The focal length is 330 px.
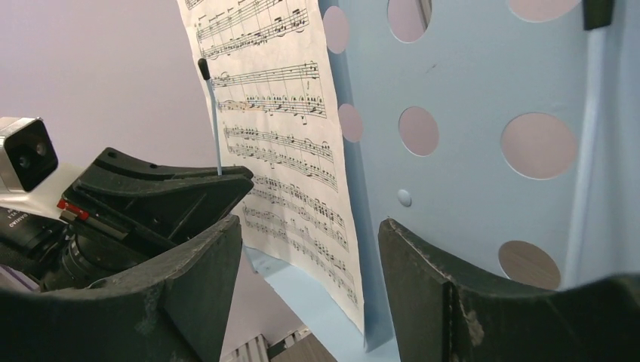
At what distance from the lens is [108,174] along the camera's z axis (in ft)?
0.788

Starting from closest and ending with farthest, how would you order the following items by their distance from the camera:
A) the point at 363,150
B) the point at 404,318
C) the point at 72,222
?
the point at 404,318
the point at 363,150
the point at 72,222

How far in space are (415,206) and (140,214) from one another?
8.10 inches

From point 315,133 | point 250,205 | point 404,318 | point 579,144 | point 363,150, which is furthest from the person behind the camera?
point 250,205

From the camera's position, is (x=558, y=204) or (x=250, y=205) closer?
(x=558, y=204)

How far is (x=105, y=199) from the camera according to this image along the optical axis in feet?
0.769

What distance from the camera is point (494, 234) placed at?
0.113 m

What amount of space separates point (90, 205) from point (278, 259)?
151 millimetres

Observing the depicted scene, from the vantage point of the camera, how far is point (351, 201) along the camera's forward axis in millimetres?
180

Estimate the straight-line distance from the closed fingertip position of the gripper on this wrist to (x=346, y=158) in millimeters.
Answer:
43

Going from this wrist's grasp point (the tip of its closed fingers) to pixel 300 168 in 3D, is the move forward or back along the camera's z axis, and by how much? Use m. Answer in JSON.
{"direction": "forward", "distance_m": 0.067}

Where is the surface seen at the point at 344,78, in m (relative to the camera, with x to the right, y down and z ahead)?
(0.013, -0.049, 0.151)

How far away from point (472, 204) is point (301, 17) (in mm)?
120

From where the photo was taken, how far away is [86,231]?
23.3 cm

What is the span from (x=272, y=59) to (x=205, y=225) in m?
0.147

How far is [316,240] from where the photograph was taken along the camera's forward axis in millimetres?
234

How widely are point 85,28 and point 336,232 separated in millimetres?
579

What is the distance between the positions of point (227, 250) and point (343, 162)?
0.079 metres

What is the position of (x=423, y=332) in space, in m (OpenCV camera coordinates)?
(0.030, 0.041, 0.090)

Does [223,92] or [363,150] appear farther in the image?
[223,92]

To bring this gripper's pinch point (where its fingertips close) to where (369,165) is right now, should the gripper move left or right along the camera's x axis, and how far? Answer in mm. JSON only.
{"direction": "right", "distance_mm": 29}

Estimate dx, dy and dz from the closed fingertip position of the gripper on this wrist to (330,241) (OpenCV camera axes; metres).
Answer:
(0.012, 0.020, 0.067)

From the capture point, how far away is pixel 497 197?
4.22 inches

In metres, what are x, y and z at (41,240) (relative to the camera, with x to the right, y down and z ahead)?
(-0.230, 0.047, 0.270)

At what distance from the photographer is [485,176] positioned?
10.8cm

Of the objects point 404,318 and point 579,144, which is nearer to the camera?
point 579,144

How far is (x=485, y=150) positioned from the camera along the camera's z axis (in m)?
0.105
